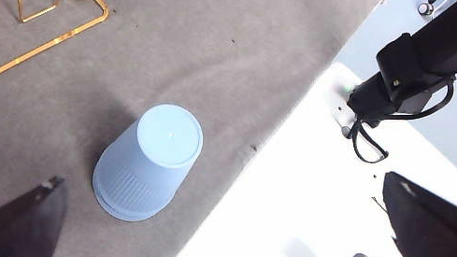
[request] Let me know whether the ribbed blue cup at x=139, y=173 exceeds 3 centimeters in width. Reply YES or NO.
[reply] YES
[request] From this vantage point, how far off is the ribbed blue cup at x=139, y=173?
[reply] It's about 14 inches away.
